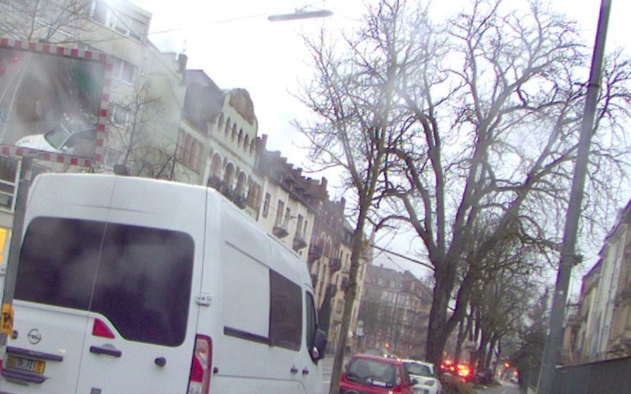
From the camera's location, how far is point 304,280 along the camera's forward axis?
865cm

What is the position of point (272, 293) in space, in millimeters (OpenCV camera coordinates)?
(-401, 864, 7162)

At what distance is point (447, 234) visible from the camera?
109ft

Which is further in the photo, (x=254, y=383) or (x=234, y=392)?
(x=254, y=383)

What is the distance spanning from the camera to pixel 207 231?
5.72m

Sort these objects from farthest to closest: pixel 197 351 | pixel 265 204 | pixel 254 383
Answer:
1. pixel 265 204
2. pixel 254 383
3. pixel 197 351

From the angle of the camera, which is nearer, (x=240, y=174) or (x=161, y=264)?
(x=161, y=264)

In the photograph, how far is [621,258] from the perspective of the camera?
7563 centimetres

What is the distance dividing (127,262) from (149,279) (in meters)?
0.22

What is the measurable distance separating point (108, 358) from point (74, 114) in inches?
70.1

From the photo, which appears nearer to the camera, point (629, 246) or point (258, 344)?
point (258, 344)

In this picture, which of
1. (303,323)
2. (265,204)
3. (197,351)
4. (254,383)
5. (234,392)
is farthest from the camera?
(265,204)

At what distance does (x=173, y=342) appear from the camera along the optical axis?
213 inches

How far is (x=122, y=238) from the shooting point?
563 centimetres

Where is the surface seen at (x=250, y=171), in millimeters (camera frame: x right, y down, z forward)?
(-6020, -2217, 70471)

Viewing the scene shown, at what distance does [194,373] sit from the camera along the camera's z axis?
5436 millimetres

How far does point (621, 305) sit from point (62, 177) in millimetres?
66934

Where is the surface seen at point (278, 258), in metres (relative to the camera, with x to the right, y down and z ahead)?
(-0.37, 0.57, 7.50)

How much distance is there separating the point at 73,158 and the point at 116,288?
1.14 metres

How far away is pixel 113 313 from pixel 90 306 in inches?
9.8

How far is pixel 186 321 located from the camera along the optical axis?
552 centimetres

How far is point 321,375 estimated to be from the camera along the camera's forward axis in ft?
31.6

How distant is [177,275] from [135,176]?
841 millimetres
